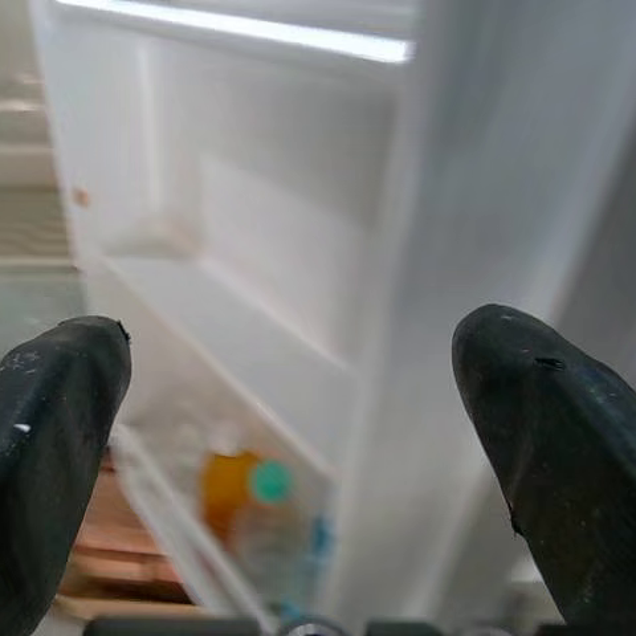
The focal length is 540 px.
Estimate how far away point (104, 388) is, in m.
0.088
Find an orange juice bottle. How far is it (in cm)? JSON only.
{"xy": [228, 464], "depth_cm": 50.5}
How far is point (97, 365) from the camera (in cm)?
8.5
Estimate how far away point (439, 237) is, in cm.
17.7
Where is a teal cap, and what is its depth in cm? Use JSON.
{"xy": [270, 477], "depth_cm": 44.0}
